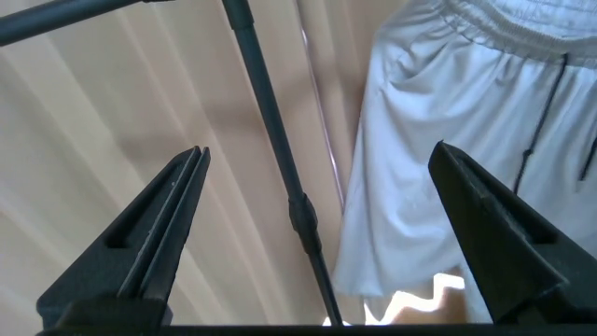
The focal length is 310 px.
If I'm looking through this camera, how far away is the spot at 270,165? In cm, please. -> Approximately 58.2 cm.
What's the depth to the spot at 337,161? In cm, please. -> It's roughly 59.4 cm from the lens.
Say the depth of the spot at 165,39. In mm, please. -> Estimated at 428 mm.
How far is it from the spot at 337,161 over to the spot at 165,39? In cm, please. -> That's roughly 35.5 cm.
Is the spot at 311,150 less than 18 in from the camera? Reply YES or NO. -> NO.
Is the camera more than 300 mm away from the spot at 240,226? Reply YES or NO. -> YES.
